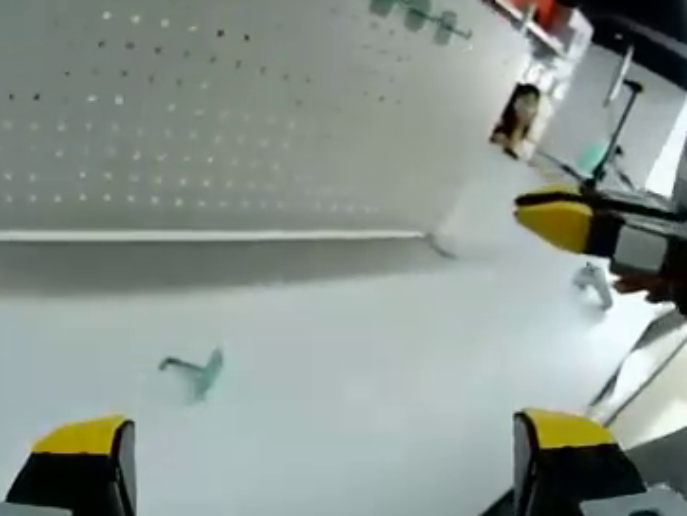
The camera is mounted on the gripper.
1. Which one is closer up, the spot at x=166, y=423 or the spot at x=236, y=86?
That's the spot at x=166, y=423.
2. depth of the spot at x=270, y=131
Depth: 396 millimetres.
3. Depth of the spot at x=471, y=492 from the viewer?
Around 292 millimetres.
